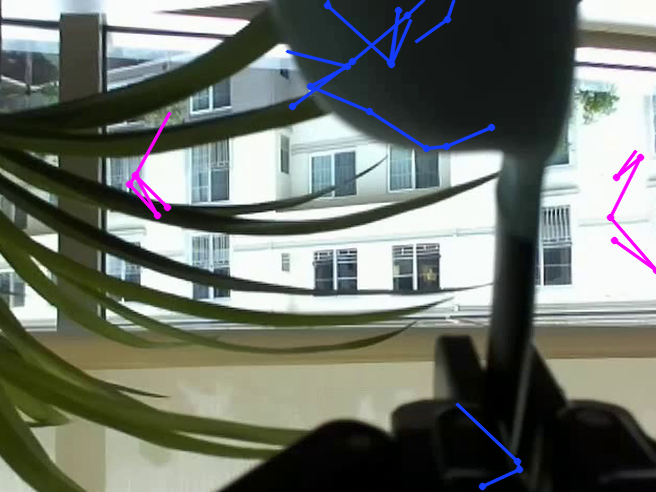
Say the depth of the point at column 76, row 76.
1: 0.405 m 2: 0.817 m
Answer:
2
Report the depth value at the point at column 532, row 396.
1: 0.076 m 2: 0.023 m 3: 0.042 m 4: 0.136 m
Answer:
4
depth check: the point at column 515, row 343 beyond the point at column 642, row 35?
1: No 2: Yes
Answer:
1
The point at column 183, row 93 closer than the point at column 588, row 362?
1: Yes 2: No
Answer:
1
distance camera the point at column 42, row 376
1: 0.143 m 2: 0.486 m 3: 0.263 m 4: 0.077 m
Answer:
3
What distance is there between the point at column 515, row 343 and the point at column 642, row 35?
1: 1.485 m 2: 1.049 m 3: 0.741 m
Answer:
2
